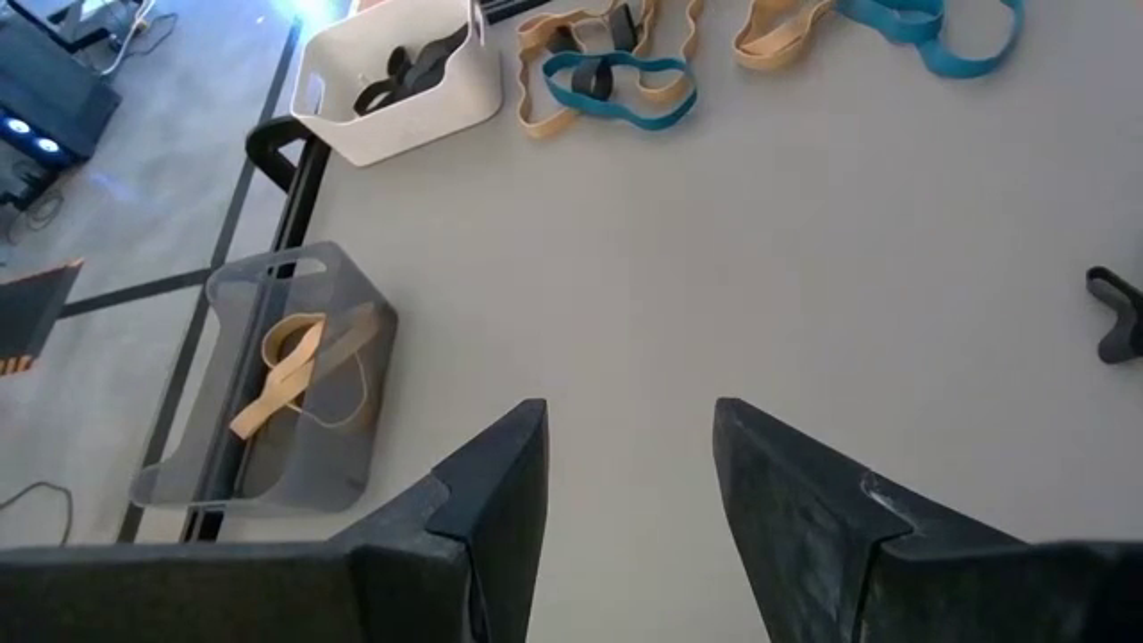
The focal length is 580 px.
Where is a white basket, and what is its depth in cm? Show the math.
Location: (347, 52)
Endpoints: (293, 115), (485, 41)
Apparent size = sqrt((485 - 293)**2 + (115 - 41)**2) = 206 px
Actual size ~ 20.3 cm
Depth = focal length * actual size / apparent size = 580 * 20.3 / 206 = 57.2 cm
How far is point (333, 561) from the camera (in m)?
0.035
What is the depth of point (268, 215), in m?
2.077
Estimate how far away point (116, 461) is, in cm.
178.3
